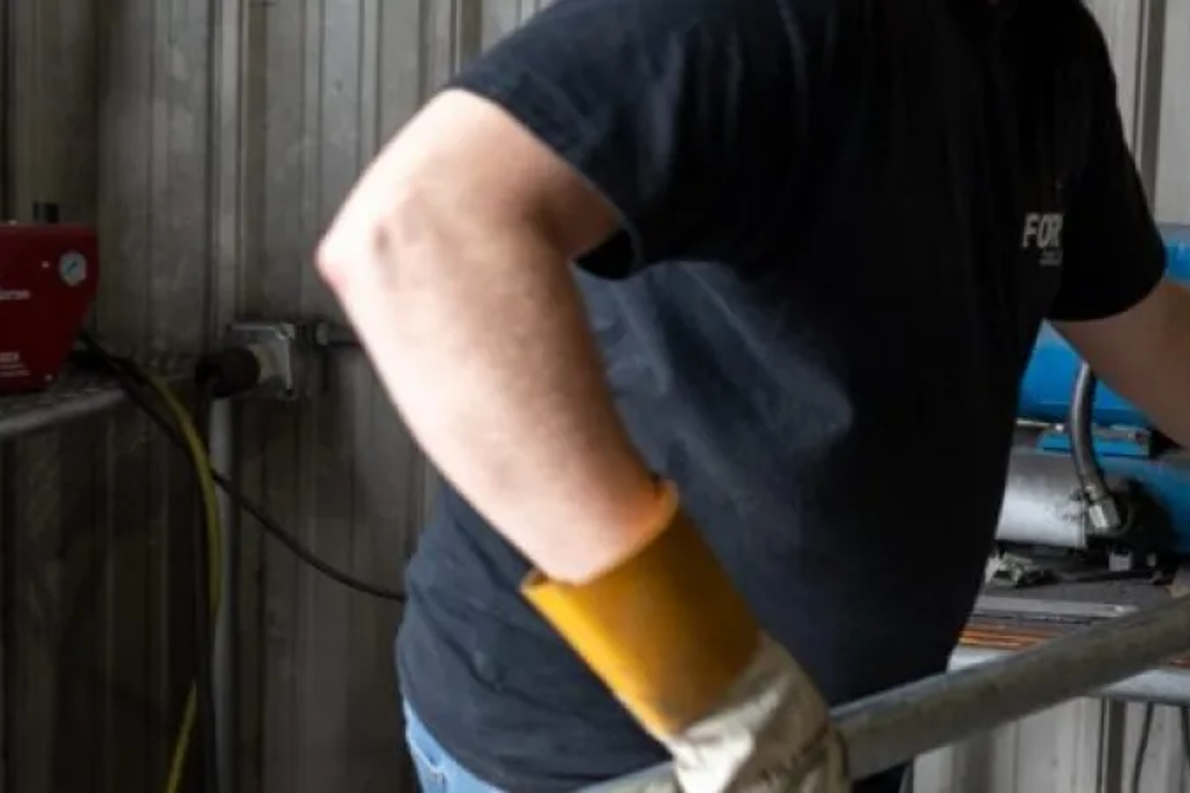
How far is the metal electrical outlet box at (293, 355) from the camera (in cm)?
288.3
